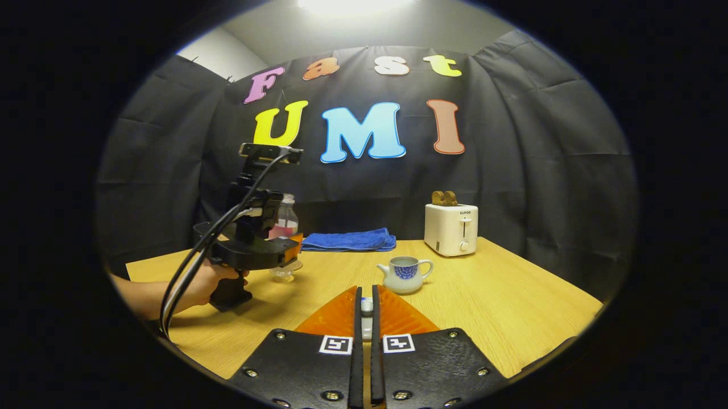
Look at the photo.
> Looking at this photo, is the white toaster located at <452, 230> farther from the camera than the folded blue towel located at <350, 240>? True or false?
false
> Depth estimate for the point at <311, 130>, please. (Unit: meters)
0.714 m
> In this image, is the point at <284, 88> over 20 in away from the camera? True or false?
true
